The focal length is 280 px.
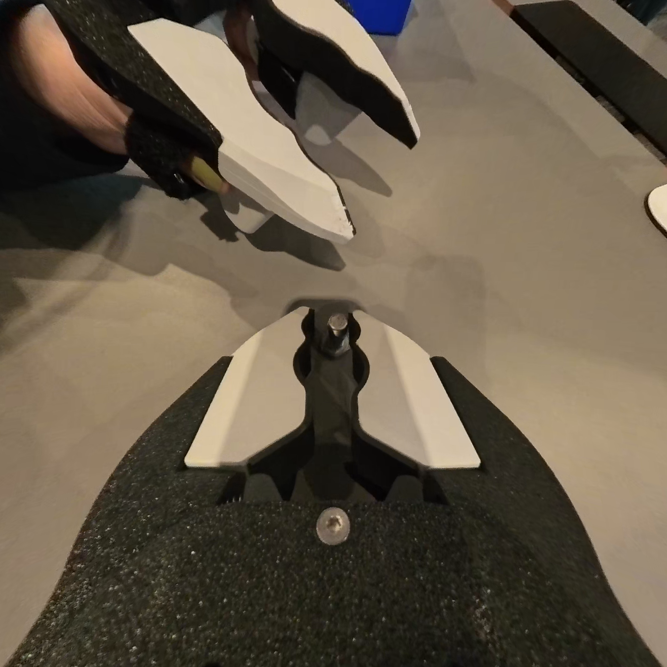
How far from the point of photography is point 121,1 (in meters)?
0.09

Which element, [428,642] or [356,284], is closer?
[428,642]

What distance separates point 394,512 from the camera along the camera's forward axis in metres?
0.05

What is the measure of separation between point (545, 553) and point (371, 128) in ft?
0.90

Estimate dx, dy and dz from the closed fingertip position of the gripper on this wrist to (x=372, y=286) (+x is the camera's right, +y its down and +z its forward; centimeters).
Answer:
(2.5, -2.0, 3.6)

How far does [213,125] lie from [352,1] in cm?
28.7

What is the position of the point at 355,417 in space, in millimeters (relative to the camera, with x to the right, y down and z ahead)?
(6, 22, 74)

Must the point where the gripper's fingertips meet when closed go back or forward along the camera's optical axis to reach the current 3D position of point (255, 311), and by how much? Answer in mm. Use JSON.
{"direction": "forward", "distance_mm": 22}

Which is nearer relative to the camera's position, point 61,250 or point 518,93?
point 61,250

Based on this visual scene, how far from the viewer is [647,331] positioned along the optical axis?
0.19 meters

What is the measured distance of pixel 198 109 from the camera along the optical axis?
0.294ft

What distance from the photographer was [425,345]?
0.17 meters

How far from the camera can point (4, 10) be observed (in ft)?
0.36

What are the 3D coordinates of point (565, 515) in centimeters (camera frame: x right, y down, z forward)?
(4.4, 3.5, 5.4)

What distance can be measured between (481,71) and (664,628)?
42.1cm

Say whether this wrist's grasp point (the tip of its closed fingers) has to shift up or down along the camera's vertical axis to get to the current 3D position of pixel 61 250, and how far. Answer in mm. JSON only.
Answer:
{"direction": "up", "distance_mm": 39}

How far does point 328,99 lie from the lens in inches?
5.69

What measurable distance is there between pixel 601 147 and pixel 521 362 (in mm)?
240

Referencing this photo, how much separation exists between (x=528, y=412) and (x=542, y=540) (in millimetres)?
132

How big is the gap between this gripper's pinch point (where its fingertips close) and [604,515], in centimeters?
17.4

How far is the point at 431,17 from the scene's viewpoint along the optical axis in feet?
0.99

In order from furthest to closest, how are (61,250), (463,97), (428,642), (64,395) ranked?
(463,97), (61,250), (64,395), (428,642)

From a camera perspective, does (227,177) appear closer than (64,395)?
Yes

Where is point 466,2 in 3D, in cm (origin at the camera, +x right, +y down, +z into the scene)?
(15.3, -38.2, 32.3)

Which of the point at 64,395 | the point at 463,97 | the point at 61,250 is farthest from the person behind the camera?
the point at 463,97

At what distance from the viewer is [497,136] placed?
0.24m

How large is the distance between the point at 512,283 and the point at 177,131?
20.2cm
